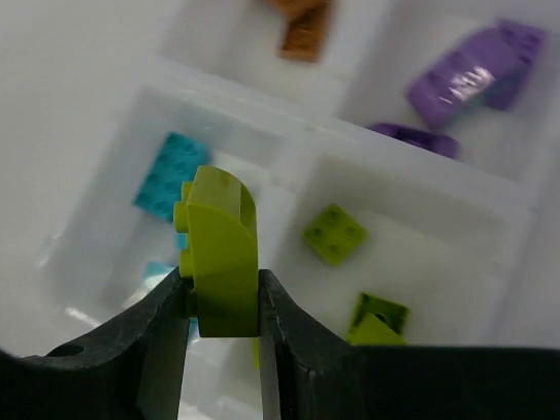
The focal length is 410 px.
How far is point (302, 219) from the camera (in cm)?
28.5
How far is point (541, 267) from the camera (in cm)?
25.9
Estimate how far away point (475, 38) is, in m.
0.260
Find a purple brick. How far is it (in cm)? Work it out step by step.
Pixel: (483, 60)
Edges: (417, 110), (506, 44)
Span in pixels = √((506 - 417)² + (110 - 44)²) = 111 px
Physical span ≈ 6.8 cm
Distance = focal length × physical span / span in pixels = 410 × 6.8 / 111 = 25.1 cm
